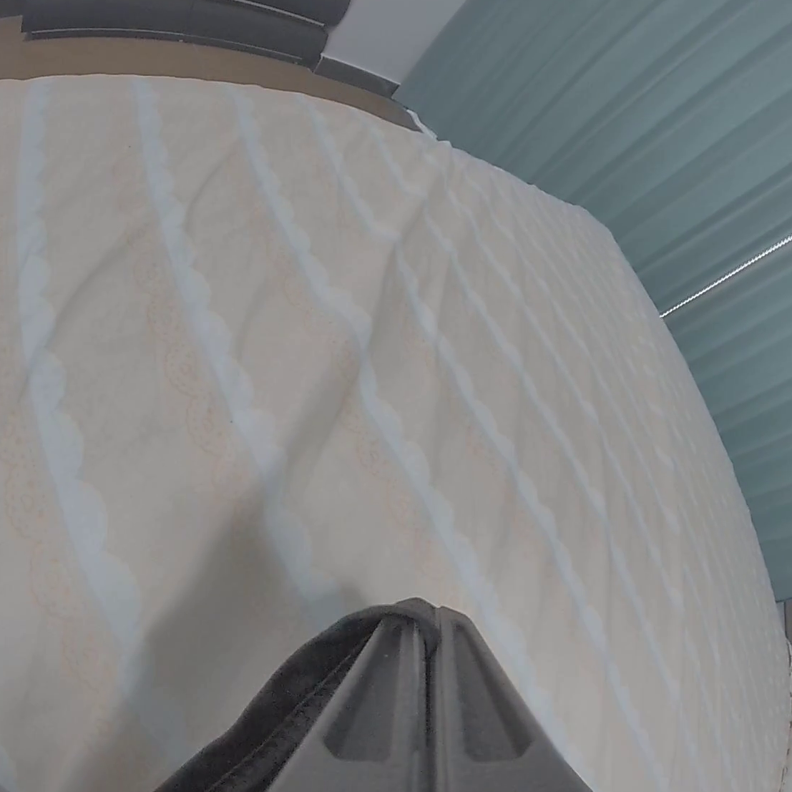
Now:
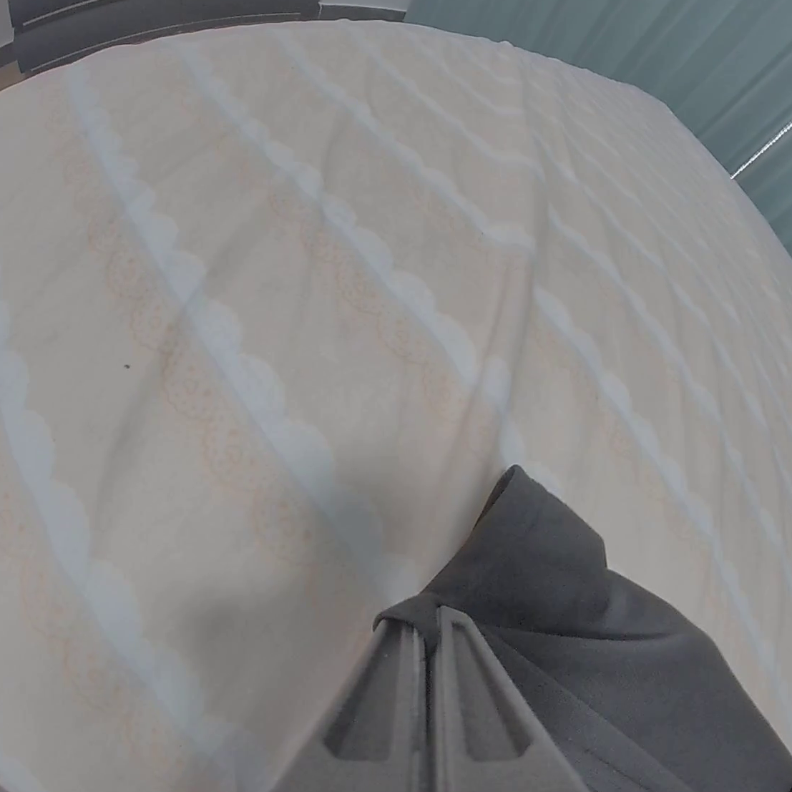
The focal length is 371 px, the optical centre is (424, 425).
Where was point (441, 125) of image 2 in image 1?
[269, 246]
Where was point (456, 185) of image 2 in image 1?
[231, 343]
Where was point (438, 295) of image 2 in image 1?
[120, 522]
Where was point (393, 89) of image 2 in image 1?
[237, 188]
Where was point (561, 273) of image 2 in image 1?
[329, 484]
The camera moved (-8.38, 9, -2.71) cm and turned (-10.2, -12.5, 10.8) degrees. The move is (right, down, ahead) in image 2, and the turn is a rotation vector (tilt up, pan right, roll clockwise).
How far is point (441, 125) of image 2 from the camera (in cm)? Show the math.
In image 1: (269, 246)
Lens distortion: too large to triangulate
Depth ≈ 22.5 cm
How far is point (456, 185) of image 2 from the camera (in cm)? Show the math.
In image 1: (231, 343)
Lens distortion: too large to triangulate
Depth ≈ 20.1 cm
